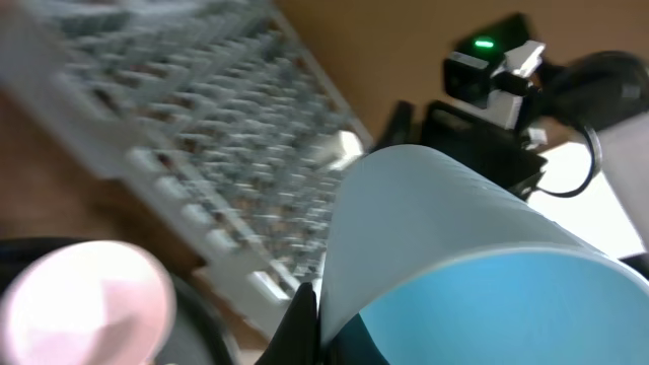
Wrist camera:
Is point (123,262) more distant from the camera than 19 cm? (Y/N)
Y
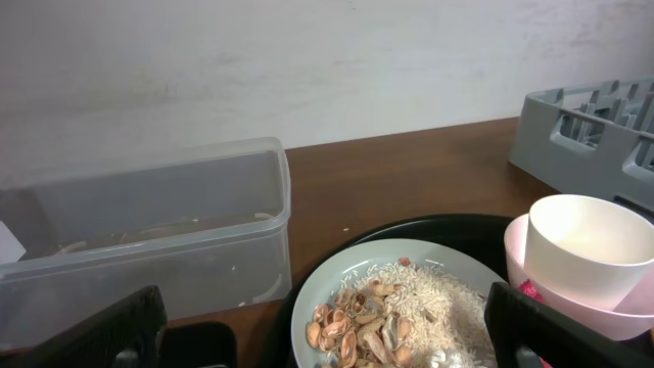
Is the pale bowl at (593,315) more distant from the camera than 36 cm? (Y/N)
N
